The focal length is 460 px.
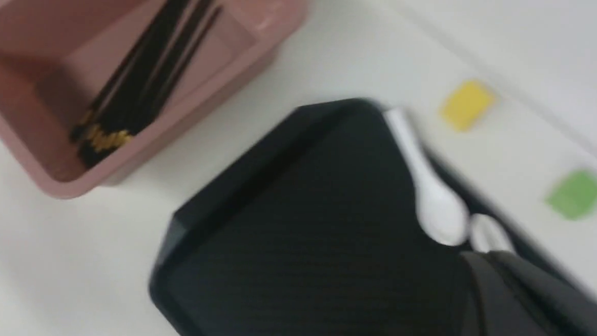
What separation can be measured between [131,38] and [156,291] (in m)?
0.305

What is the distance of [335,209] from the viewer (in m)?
0.483

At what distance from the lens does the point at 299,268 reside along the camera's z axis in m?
0.464

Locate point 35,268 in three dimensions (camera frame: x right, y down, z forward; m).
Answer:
(-0.269, 0.103, 0.478)

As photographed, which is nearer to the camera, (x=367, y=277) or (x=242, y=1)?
(x=367, y=277)

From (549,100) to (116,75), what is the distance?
0.495 m

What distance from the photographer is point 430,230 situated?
18.11 inches

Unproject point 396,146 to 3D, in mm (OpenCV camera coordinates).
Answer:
(107, -23, 504)

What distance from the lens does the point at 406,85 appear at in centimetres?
53.7

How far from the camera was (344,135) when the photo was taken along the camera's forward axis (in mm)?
513

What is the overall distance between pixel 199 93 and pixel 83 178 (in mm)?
128

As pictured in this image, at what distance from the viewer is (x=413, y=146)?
0.487 meters

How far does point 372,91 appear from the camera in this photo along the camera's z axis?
53.6cm

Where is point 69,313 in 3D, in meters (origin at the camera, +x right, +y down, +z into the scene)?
(-0.227, 0.144, 0.461)

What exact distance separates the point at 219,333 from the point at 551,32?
0.500m

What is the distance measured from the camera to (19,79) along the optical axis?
20.85 inches

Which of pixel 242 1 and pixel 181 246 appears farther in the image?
pixel 242 1

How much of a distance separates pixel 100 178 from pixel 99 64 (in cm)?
20.5

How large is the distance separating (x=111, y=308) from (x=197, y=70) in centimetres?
27.8

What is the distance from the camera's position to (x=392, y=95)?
1.751 feet
